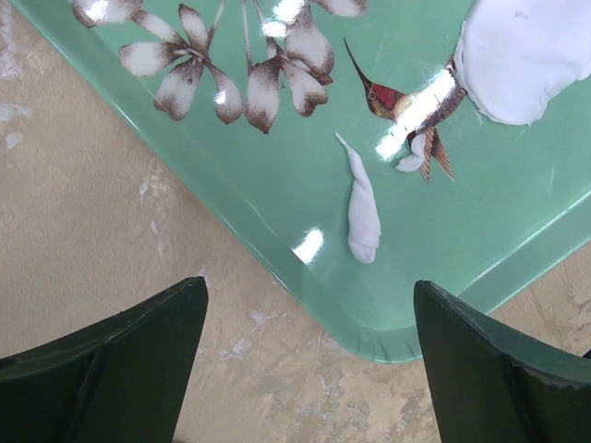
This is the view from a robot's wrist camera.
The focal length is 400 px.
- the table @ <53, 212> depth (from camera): 186 millimeters.
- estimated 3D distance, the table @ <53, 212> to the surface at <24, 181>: 17 millimeters.
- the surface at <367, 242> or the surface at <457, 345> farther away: The surface at <367, 242>.
